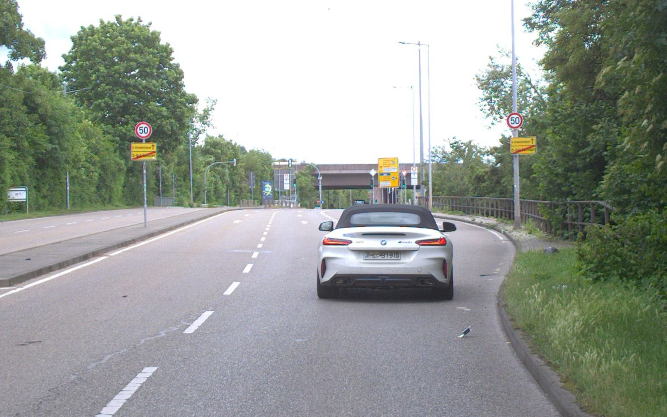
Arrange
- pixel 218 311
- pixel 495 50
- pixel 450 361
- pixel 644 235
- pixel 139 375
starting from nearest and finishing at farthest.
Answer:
pixel 139 375 < pixel 450 361 < pixel 218 311 < pixel 644 235 < pixel 495 50

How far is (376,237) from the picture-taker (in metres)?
19.3

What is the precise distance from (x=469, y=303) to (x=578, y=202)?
2197cm

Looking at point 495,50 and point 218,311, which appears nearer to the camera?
point 218,311

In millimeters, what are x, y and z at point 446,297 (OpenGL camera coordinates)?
(1433, -1129, -19037)

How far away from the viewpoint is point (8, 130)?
72.6 meters

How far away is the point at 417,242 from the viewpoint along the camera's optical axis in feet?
63.1

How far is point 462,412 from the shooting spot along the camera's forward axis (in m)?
9.94

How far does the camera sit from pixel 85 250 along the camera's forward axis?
28712 mm

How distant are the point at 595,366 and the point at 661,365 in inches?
21.8

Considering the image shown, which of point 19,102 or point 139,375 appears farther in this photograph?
point 19,102

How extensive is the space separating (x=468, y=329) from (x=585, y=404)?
5785mm

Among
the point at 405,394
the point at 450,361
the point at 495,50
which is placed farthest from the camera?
the point at 495,50

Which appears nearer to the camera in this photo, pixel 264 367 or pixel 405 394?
pixel 405 394

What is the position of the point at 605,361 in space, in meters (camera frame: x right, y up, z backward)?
(1.91, -1.07, -10.55)

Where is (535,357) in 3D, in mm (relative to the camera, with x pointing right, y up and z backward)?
(1725, -1266, -12823)

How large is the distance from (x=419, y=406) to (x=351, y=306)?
746 cm

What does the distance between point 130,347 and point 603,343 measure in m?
4.32

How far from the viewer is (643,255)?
23638mm

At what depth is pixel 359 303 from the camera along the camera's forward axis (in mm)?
18023

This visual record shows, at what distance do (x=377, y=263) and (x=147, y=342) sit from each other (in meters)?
5.89

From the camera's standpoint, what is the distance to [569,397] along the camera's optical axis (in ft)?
33.3

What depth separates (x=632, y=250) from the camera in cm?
2371
